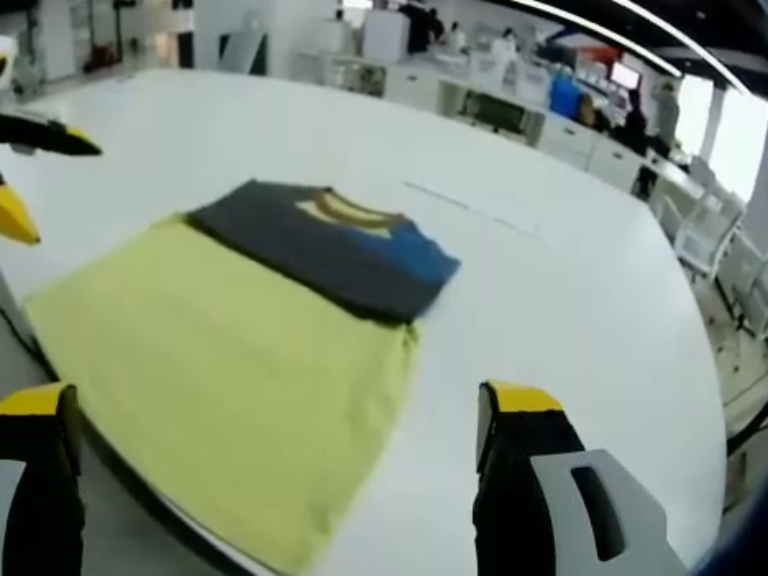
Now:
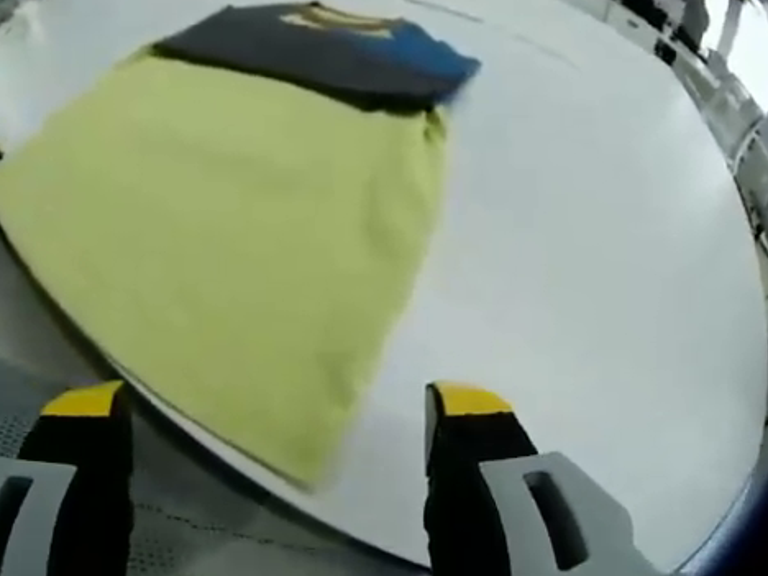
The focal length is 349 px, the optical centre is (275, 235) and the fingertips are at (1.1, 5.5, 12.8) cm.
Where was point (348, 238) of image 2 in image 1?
[334, 427]
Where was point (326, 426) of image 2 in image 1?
[309, 542]
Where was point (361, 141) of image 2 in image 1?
[351, 347]
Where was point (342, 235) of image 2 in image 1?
[330, 424]
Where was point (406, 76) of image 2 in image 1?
[395, 285]
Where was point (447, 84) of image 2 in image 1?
[427, 296]
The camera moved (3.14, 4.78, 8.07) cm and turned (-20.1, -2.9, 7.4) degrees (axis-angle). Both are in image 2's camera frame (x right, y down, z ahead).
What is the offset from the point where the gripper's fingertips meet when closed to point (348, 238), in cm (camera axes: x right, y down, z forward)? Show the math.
Match in image 1: (334, 427)
Lens distortion: too large to triangulate
Depth by eye ≈ 18.4 cm
Right of the camera = (x − centre x) × depth / focal length = (348 − 275) × 18.4 / 349 = 3.8 cm
Down from the camera = (y − centre y) × depth / focal length = (238 − 235) × 18.4 / 349 = 0.2 cm
Offset = (right, down, depth) − fingertips = (3.8, 0.2, 18.4) − (1.1, 5.5, 12.8) = (2.7, -5.3, 5.6) cm
If I closed now, would that point be between the fingertips? no
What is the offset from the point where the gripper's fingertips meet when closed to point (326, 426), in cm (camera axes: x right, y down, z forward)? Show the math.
Match in image 1: (309, 542)
Lens distortion: too large to triangulate
Depth by eye ≈ 13.0 cm
Right of the camera ≈ 2.1 cm
Down from the camera ≈ 8.0 cm
Offset = (right, down, depth) − fingertips = (2.1, 8.0, 13.0) − (1.1, 5.5, 12.8) = (1.0, 2.5, 0.2) cm
If I closed now, would that point be between the fingertips? no
